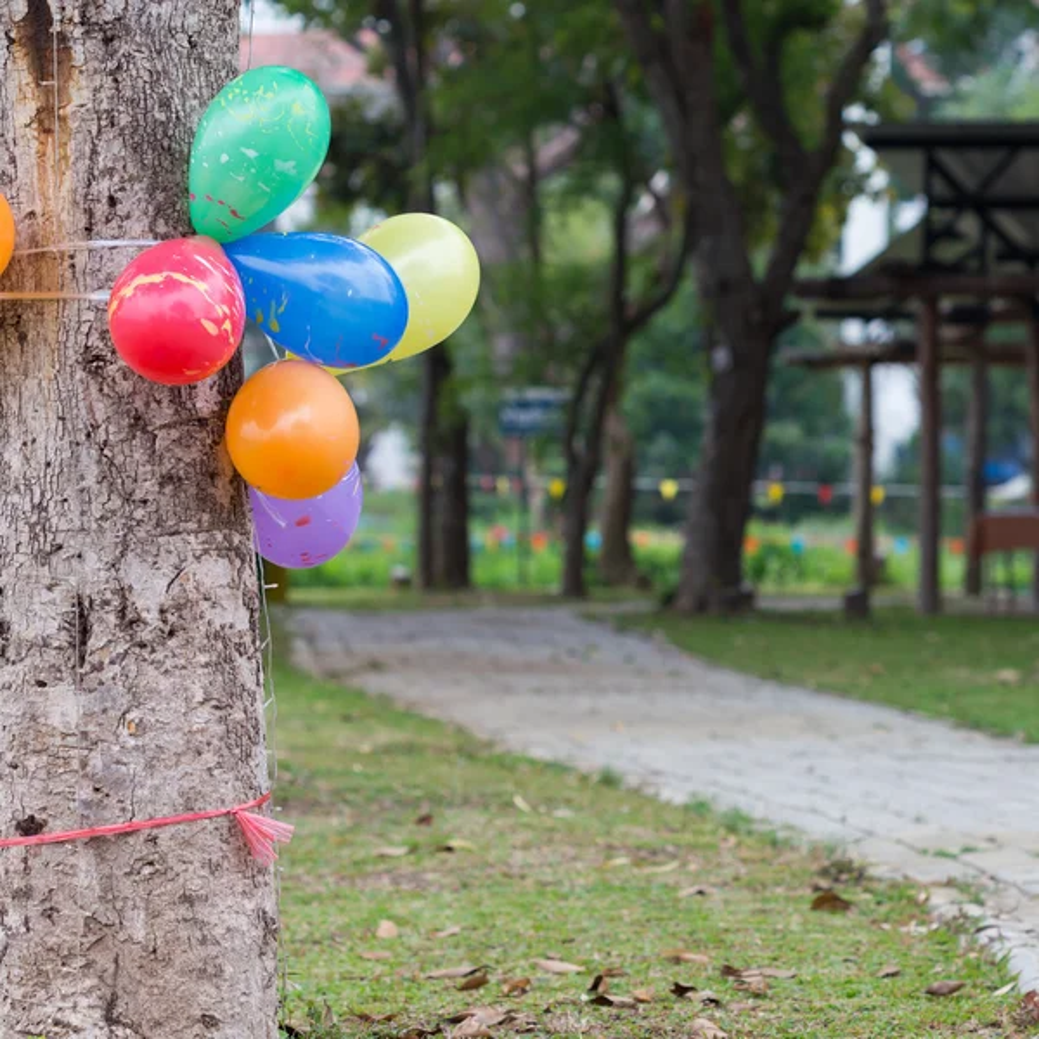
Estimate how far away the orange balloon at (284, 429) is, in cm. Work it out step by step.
Edges: (291, 360), (291, 500)
Real span ≈ 23.3 cm
Span in the image = 500 − 360 = 140 px
Focal length ≈ 3470 px
Depth = focal length × real span / span in the image = 3470 × 23.3 / 140 = 577.5 cm
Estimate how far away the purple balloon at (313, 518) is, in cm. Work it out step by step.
Edges: (253, 535), (362, 507)
Real span ≈ 21.6 cm
Span in the image = √((362 − 253)² + (535 − 507)²) = 113 px
Depth = focal length × real span / span in the image = 3470 × 21.6 / 113 = 663.3 cm
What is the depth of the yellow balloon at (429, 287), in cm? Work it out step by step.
Edges: (412, 212), (412, 356)
Real span ≈ 27.3 cm
Span in the image = 356 − 212 = 144 px
Depth = focal length × real span / span in the image = 3470 × 27.3 / 144 = 657.9 cm
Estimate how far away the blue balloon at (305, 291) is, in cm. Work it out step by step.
Edges: (245, 300), (407, 300)
Real span ≈ 27.5 cm
Span in the image = 407 − 245 = 162 px
Depth = focal length × real span / span in the image = 3470 × 27.5 / 162 = 589.0 cm
